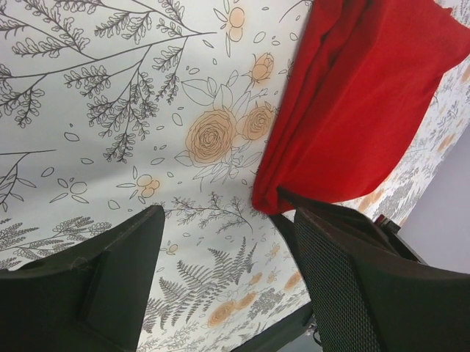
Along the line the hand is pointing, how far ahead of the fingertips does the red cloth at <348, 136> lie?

11.8 cm.

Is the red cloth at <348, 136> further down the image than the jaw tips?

Nope.

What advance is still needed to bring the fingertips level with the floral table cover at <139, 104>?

4.2 cm.

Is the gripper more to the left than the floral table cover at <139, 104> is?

Nope.

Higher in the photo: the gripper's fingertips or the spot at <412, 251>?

The gripper's fingertips.

